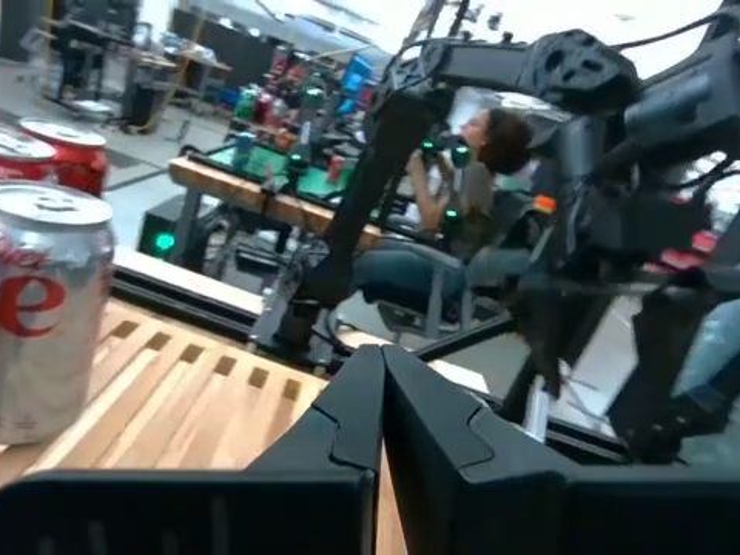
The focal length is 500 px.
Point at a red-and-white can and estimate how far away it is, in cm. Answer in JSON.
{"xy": [51, 239], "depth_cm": 21.9}
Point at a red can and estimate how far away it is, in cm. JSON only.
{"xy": [79, 162], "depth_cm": 33.8}
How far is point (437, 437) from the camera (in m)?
0.066
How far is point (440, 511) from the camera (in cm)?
6.6
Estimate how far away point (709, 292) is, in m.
0.345
